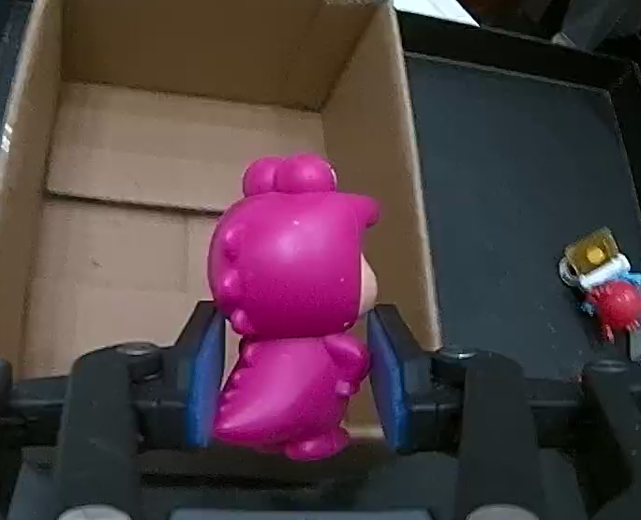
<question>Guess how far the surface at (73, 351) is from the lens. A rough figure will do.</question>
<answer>28cm</answer>
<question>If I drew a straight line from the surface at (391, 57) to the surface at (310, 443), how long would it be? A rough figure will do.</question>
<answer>19cm</answer>
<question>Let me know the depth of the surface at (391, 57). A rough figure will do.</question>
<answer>29cm</answer>
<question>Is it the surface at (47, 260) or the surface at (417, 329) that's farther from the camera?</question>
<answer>The surface at (47, 260)</answer>
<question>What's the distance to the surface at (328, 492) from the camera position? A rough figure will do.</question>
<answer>30cm</answer>
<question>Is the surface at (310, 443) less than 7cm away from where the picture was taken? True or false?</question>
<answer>False</answer>
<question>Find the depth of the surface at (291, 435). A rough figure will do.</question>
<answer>14cm</answer>
